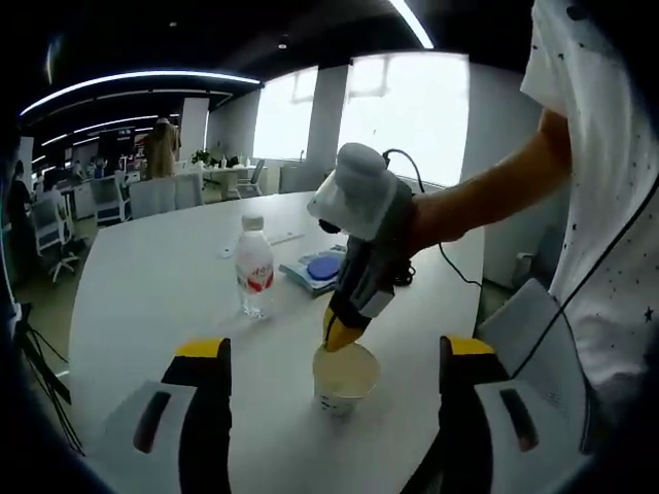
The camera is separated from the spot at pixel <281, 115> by 352.8 cm.
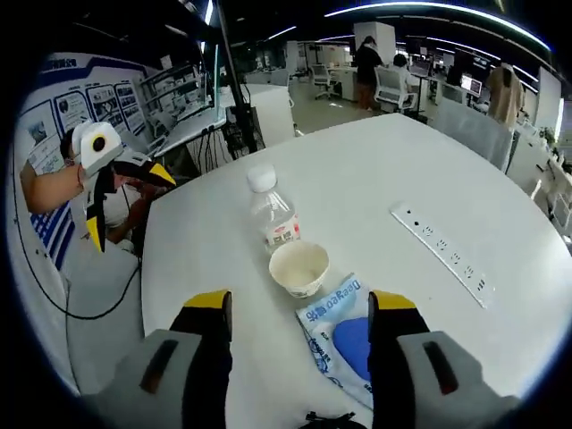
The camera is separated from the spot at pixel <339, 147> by 57.5 cm.
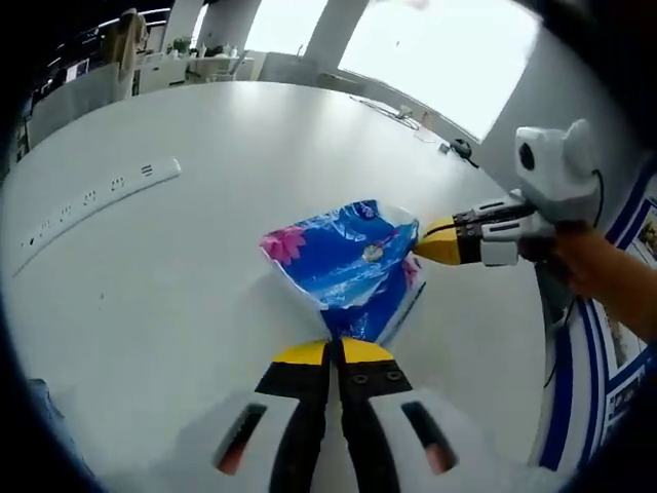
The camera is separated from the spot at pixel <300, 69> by 137.4 cm.
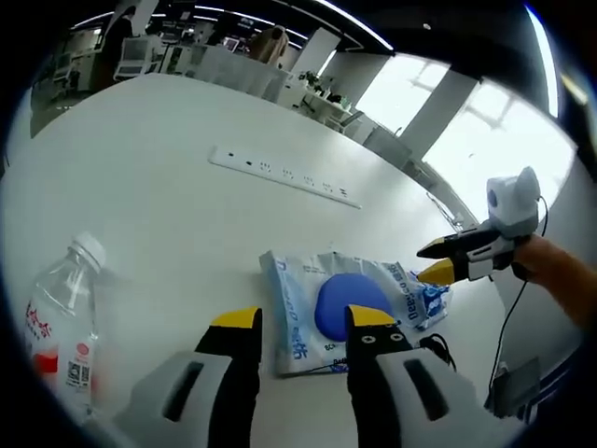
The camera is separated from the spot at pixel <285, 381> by 11.6 cm.
